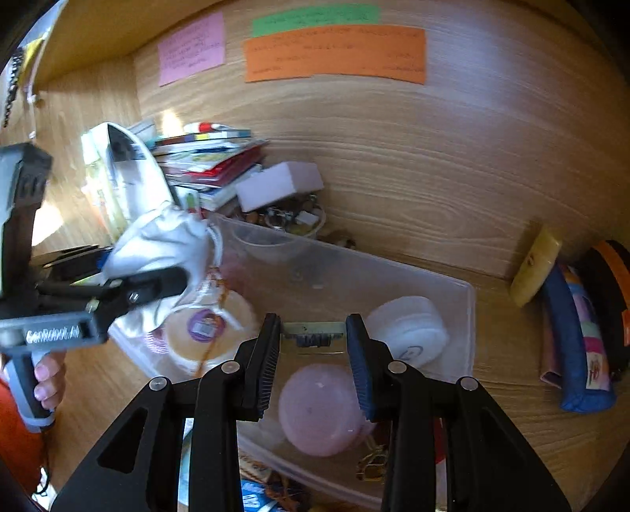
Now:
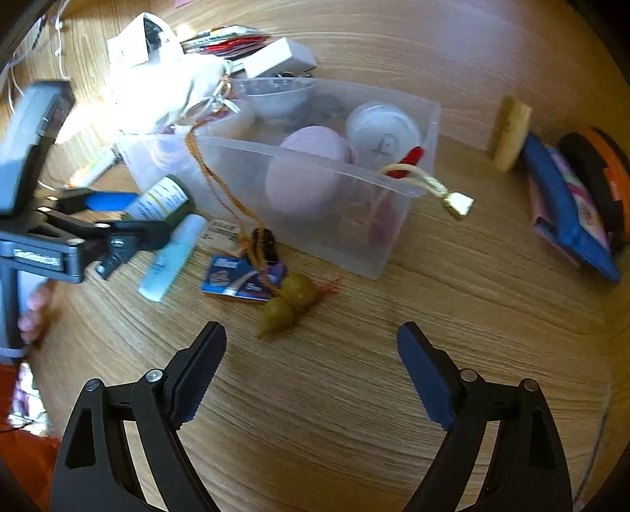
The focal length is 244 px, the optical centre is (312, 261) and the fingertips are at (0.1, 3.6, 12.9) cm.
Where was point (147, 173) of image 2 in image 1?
[138, 352]
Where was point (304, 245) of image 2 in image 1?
[323, 486]
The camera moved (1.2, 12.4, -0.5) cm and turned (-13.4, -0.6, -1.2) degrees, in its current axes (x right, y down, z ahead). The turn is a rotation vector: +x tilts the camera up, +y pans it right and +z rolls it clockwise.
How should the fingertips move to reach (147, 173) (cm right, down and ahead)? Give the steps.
Match in image 1: (138, 352)
Lens distortion: too large to triangulate
Estimated depth ≈ 17.9 cm
Right of the camera ≈ -15.5 cm
Down from the camera ≈ -8.3 cm
Offset = (right, down, depth) - fingertips = (-15.5, -8.3, 17.9) - (0.1, 3.6, 12.9) = (-15.6, -11.9, 5.0) cm
Is that point where the fingertips would close? no
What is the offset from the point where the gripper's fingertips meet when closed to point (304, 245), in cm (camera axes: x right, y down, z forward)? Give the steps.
Match in image 1: (323, 486)
Lens distortion: too large to triangulate
Estimated depth ≈ 15.3 cm
Right of the camera = (x - centre x) * depth / focal length = (304 - 312) * 15.3 / 244 = -0.5 cm
Down from the camera = (y - centre y) * depth / focal length = (245 - 261) * 15.3 / 244 = -1.0 cm
Offset = (right, down, depth) - fingertips = (-0.5, -1.0, 15.3) - (0.1, 3.6, 12.9) = (-0.6, -4.6, 2.4) cm
Is that point where the fingertips would close? no
